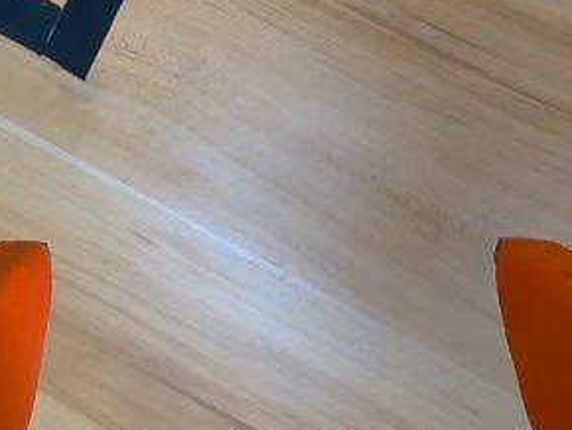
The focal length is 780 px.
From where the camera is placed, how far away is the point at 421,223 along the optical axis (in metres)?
0.28

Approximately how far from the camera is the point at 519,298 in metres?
0.14

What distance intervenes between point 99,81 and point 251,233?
0.267 ft

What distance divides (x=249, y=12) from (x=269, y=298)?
106 mm

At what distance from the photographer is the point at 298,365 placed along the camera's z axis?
0.29 meters

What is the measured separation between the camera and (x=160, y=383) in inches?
11.84

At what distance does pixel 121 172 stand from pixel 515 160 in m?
0.14

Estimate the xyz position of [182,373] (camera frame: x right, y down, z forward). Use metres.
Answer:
(-0.041, 0.062, 0.299)

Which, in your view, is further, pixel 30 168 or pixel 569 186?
pixel 30 168

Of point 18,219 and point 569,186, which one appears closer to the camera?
point 569,186

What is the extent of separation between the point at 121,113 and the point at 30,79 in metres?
0.04

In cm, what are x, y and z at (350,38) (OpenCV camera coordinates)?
(2.3, -6.3, 27.9)

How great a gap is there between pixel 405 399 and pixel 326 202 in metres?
0.08

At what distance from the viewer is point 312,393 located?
0.966 ft

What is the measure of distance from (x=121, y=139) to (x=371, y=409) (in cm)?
13.9

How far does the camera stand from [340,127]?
0.926 feet

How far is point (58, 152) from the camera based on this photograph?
0.29 m

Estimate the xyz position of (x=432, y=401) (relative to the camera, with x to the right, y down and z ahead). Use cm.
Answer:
(5.4, 6.9, 29.0)

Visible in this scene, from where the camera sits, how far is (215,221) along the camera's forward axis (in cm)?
29.1

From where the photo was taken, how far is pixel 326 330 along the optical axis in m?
0.29
